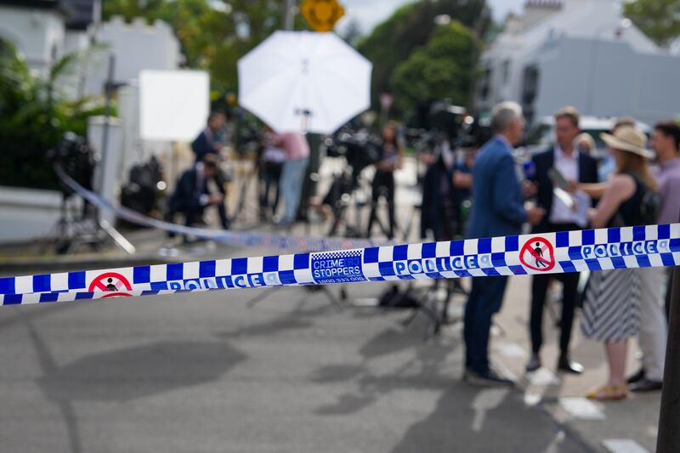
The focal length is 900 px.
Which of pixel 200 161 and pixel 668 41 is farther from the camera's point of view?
pixel 668 41

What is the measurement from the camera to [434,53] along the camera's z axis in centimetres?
6912

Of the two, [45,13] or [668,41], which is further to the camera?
[668,41]

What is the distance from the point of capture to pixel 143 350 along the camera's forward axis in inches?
273

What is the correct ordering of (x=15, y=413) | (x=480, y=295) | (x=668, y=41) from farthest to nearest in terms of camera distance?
(x=668, y=41), (x=480, y=295), (x=15, y=413)

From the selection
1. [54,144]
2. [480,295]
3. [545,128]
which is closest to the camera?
[480,295]

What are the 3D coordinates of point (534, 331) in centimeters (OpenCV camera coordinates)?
(147, 80, 680)

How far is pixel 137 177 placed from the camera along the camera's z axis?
13.4 metres

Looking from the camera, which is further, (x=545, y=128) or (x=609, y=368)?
(x=545, y=128)

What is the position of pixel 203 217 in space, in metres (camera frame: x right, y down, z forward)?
(-2.23, -0.15, 14.70)

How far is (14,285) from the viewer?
3389 millimetres

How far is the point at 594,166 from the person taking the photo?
703 cm

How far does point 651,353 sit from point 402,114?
70799mm

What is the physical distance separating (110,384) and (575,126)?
12.6 feet

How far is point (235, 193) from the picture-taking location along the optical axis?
20.7 meters

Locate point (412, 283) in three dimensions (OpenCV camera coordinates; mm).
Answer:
(747, 586, 9258)

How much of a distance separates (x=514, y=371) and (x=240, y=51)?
36337 mm

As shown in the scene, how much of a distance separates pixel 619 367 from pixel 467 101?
6548 centimetres

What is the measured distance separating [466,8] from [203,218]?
220 ft

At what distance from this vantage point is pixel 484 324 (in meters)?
6.32

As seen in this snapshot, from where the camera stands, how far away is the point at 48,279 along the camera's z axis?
135 inches

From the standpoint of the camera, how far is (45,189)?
13.6 meters

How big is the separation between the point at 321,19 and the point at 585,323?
5.59m
